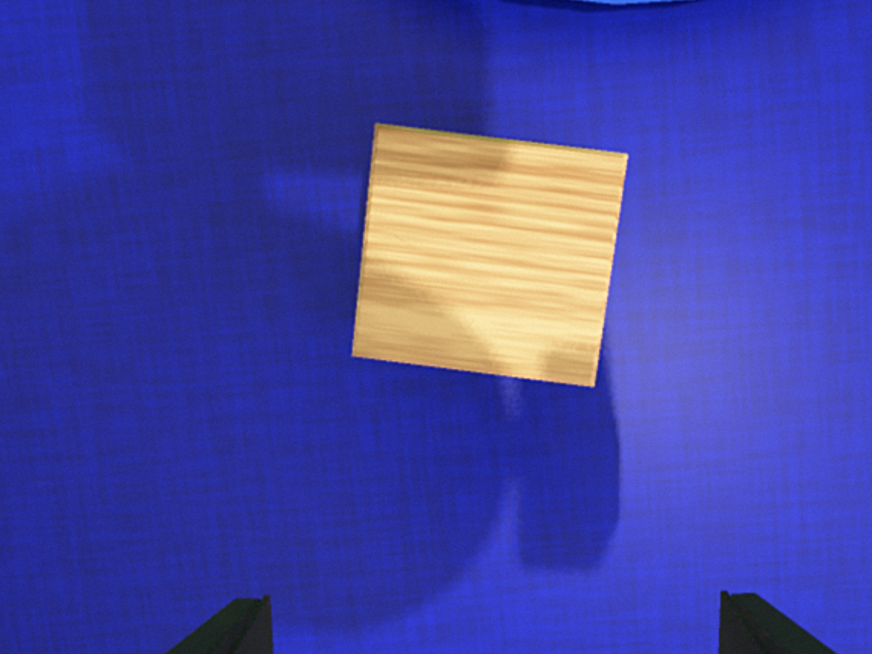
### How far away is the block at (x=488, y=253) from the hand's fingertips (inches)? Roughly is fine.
3

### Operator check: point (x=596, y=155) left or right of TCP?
right

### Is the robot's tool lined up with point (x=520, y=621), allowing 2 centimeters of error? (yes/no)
no

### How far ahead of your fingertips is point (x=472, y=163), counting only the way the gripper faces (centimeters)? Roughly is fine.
4

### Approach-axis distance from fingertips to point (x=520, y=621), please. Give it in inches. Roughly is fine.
2

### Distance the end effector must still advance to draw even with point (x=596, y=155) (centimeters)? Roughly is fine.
4

